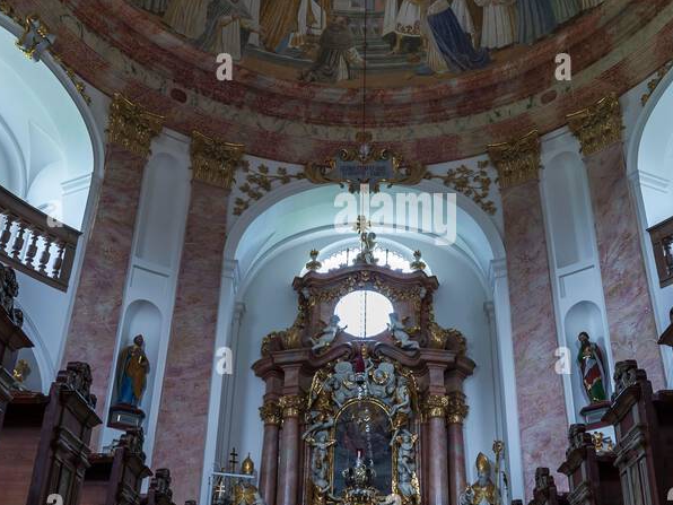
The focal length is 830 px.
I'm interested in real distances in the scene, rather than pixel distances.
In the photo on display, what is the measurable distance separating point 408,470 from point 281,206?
218 inches

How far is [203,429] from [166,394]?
79 centimetres

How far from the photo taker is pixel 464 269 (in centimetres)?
1752

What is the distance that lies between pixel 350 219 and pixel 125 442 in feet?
37.1

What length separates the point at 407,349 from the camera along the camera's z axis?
52.3 ft

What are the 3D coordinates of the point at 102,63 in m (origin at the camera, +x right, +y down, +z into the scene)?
(-3.94, -3.18, 14.51)

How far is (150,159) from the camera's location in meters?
14.7

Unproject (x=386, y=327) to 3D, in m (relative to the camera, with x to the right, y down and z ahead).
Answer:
(1.05, 1.53, 16.96)

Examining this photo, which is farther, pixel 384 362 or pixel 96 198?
pixel 384 362

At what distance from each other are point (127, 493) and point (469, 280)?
11.9 m

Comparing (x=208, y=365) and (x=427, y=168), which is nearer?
(x=208, y=365)

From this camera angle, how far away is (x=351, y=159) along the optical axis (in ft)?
48.6

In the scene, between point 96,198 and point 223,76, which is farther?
point 223,76

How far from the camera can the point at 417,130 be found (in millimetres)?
16598

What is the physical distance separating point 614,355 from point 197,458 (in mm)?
6435

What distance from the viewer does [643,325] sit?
464 inches

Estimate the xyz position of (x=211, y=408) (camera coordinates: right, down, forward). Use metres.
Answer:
(-1.96, 2.48, 13.37)

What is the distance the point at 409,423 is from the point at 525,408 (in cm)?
292

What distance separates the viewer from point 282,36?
16.9 metres

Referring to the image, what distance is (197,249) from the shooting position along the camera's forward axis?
14.5m

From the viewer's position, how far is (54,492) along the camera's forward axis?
16.6 feet
